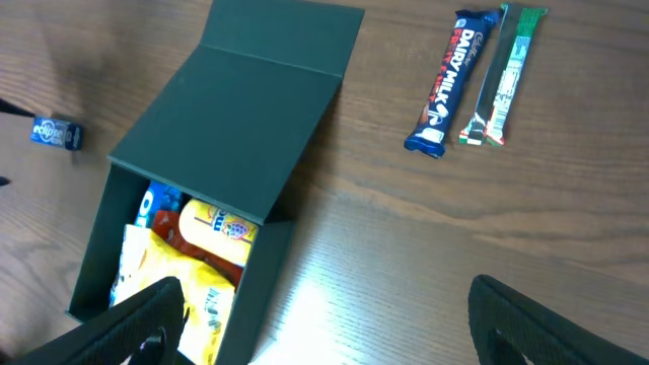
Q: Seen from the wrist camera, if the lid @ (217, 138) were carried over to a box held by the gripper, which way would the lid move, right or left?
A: right
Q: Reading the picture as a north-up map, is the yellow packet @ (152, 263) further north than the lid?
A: no
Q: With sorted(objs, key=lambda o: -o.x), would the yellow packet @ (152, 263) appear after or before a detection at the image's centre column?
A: after
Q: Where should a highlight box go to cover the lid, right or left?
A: left
